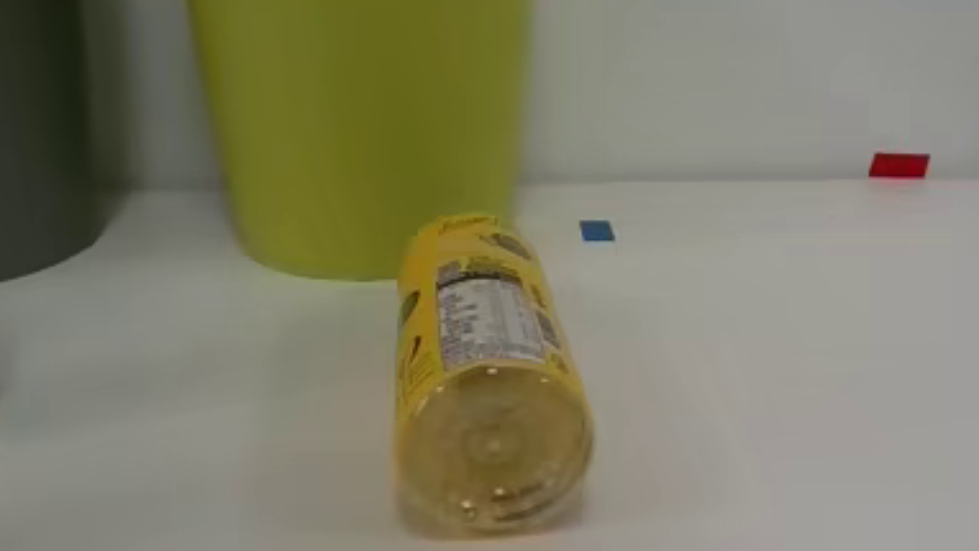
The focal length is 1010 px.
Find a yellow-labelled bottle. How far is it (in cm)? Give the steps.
Pixel: (490, 398)
Edges: (398, 374), (577, 374)
Size in pixels = 577 − 398 = 179 px
Actual size ≈ 5.8 cm
Distance from the camera = focal length × actual size / size in pixels = 1010 × 5.8 / 179 = 32.7 cm
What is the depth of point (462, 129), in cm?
52.1
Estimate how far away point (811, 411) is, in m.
0.416
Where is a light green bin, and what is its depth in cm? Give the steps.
Pixel: (362, 16)
Edges: (193, 28), (526, 40)
Size in pixels = √((526 − 193)² + (40 − 28)²) = 333 px
Actual size ≈ 16.8 cm
Distance from the camera = focal length × actual size / size in pixels = 1010 × 16.8 / 333 = 51.0 cm
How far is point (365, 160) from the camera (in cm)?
50.3
